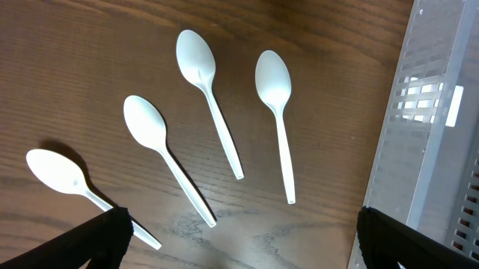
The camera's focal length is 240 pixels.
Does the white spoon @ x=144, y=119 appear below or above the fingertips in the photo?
above

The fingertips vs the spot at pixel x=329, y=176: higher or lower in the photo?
lower

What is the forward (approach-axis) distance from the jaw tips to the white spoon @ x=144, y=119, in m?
0.170 metres

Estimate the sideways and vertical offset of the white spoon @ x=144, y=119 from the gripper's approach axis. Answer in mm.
left 104 millimetres, down 27 millimetres

